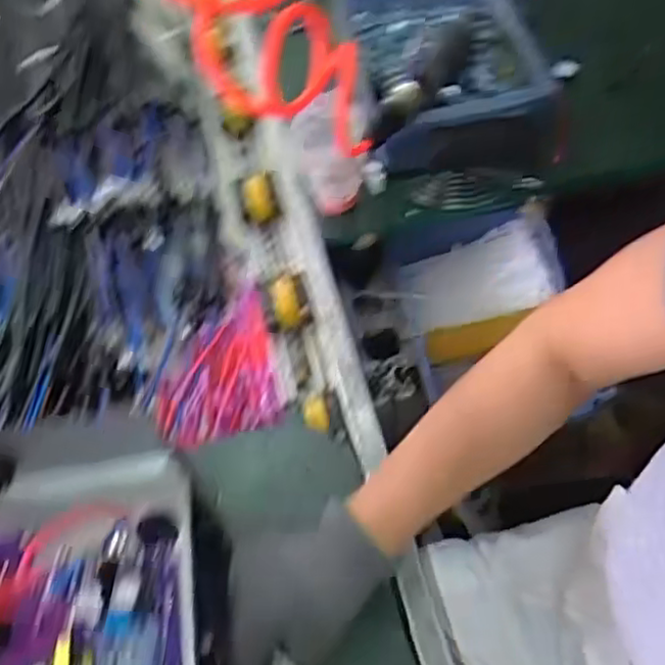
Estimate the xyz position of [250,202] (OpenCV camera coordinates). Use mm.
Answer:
(-88, -140, 781)

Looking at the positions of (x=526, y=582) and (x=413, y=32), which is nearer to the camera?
(x=526, y=582)

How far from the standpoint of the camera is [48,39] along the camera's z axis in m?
0.981

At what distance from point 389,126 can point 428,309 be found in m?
0.181

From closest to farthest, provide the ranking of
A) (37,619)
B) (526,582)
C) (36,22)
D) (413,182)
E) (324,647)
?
1. (37,619)
2. (324,647)
3. (526,582)
4. (413,182)
5. (36,22)

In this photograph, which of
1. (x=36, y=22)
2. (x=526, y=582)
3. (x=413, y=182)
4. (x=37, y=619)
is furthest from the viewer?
(x=36, y=22)

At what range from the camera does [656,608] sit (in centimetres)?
30.1

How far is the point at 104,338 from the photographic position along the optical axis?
0.741 metres

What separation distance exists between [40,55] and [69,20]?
0.062 m

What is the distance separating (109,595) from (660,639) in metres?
0.261

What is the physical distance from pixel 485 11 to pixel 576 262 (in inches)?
12.97

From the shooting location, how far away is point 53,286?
0.757 meters

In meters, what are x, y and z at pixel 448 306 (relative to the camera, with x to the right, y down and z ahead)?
(0.116, -0.026, 0.721)

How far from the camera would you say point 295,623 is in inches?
18.69

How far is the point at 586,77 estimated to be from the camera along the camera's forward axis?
77.1 centimetres

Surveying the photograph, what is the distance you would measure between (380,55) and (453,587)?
53.3cm

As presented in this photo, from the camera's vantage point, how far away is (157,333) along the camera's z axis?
0.742 meters

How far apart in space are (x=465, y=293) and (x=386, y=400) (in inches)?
6.51

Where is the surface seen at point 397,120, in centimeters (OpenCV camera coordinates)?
(6.0, -19.4, 65.6)

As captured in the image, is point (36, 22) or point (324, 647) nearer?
point (324, 647)

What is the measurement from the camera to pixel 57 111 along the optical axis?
920 millimetres

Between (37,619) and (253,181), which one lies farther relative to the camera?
(253,181)

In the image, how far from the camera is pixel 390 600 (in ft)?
1.612
